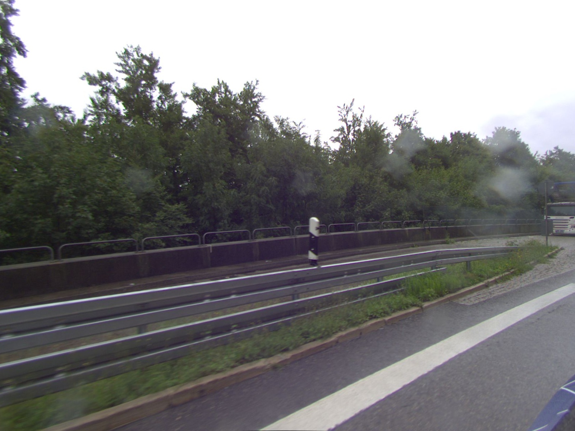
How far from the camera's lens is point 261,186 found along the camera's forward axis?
17493mm

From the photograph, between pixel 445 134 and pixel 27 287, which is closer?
pixel 27 287

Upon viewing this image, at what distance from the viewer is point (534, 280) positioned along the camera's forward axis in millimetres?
8167

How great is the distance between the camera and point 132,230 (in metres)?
14.4

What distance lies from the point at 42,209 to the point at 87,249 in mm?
1996

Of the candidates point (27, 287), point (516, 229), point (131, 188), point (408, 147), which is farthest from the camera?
point (408, 147)

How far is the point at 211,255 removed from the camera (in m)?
11.7

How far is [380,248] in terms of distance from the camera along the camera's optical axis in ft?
54.4

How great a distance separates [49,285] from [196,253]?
398 cm

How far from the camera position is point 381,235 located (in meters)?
17.8

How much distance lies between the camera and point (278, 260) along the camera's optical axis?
42.2 ft

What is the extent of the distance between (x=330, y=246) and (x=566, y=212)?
24.2 metres

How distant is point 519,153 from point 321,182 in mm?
47572

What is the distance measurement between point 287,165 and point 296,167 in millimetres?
560

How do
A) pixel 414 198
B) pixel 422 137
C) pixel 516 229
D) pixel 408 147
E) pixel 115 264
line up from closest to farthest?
pixel 115 264 < pixel 414 198 < pixel 516 229 < pixel 408 147 < pixel 422 137

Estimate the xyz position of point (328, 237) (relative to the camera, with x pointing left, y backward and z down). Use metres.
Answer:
(-1.76, -15.34, 0.93)

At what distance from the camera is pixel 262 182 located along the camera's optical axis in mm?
18116

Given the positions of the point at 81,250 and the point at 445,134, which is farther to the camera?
the point at 445,134

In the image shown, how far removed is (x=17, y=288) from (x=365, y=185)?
1971cm

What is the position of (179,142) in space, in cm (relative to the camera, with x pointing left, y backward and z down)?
(642, -2120, -421)

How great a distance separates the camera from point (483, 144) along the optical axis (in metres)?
53.7

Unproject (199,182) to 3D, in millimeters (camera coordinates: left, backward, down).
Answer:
(4954, -20021, -1804)

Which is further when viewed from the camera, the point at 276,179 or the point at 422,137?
the point at 422,137
